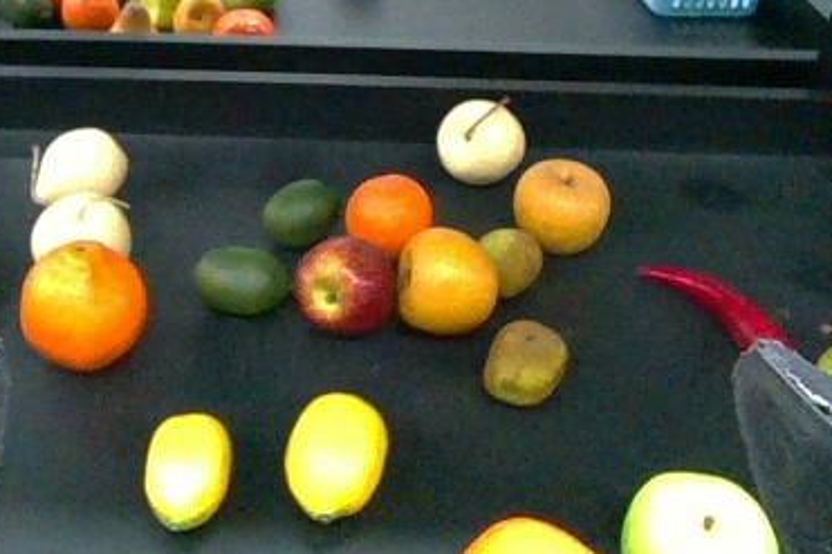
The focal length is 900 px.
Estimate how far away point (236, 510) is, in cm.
59.1
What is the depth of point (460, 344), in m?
0.725
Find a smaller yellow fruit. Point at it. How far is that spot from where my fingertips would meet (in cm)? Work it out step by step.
Where the fingertips would meet: pixel (361, 372), depth ≈ 10.0 cm
Smaller yellow fruit: pixel (191, 467), depth ≈ 57.3 cm
Forward = object depth - fingertip depth = 57.3 - 10.0 = 47.3 cm
Right of the fingertips ≈ -7.2 cm
Down from the fingertips ≈ 16.8 cm
Straight-line distance = √(forward² + right² + down²) = √(47.3² + (-7.2)² + 16.8²) = 50.7 cm
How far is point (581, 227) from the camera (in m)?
0.811
